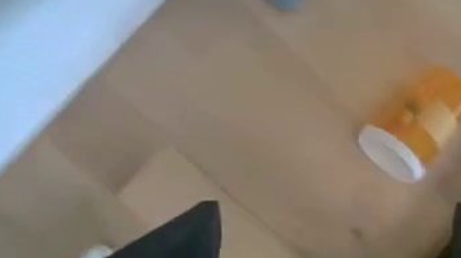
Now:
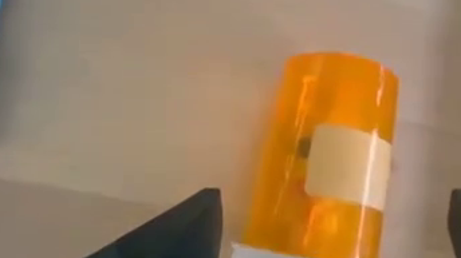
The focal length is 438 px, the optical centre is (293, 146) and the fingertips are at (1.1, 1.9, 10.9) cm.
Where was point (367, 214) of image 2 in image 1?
[433, 146]
